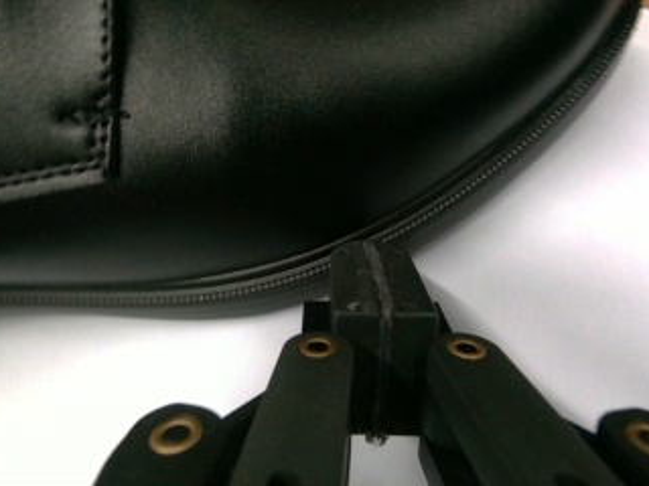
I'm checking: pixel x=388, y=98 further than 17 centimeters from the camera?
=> No
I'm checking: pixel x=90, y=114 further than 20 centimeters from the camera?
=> No
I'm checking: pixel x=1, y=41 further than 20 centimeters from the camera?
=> No
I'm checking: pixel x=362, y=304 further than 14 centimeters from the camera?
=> No
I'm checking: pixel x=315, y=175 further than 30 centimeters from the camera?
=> No
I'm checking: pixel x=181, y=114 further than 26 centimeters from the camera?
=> No
